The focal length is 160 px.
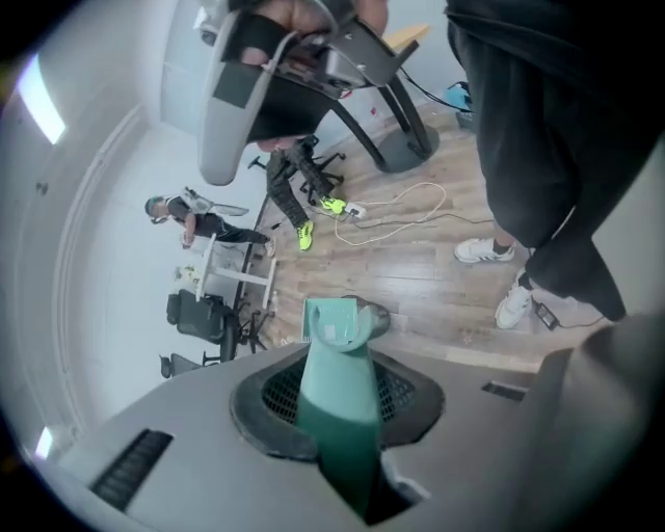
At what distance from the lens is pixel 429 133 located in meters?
0.92

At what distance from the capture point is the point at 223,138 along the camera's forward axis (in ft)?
0.21

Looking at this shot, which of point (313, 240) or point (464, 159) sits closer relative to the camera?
point (464, 159)

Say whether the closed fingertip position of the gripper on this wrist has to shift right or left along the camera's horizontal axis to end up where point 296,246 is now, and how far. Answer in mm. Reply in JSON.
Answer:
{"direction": "left", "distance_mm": 401}

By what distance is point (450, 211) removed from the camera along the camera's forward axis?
29.32 inches

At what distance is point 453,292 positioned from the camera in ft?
2.12

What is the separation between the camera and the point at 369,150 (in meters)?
1.06

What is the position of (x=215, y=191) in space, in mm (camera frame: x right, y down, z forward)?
(-1995, -1270, 2153)

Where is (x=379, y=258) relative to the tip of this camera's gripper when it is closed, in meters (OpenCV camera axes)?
(0.290, -0.104, 0.864)

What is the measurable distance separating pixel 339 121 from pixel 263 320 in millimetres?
2523

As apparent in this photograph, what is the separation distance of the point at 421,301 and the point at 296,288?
1080mm

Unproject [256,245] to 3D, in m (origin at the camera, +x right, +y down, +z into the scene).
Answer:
(-1.370, -0.366, 2.618)

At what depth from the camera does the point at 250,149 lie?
2036 mm

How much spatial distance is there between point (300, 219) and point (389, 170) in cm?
87.9

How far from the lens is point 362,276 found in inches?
40.18

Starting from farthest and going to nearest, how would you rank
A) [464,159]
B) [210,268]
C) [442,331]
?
1. [210,268]
2. [464,159]
3. [442,331]

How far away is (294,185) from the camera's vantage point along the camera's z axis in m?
2.22

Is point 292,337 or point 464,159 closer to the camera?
point 464,159

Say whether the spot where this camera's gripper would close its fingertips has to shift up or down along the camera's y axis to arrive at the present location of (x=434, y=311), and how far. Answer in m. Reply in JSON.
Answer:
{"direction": "down", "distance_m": 0.170}

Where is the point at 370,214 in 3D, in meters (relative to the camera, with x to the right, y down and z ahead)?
(0.278, -0.385, 1.117)

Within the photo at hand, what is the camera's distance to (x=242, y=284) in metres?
2.58

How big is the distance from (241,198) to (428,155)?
290.4 cm

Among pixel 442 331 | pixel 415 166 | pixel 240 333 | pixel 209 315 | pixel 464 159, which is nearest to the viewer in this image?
pixel 442 331

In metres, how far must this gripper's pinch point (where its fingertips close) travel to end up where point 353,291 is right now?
0.94

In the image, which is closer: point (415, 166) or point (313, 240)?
point (415, 166)

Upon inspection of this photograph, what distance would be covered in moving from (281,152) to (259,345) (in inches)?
76.39

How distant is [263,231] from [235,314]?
158.5cm
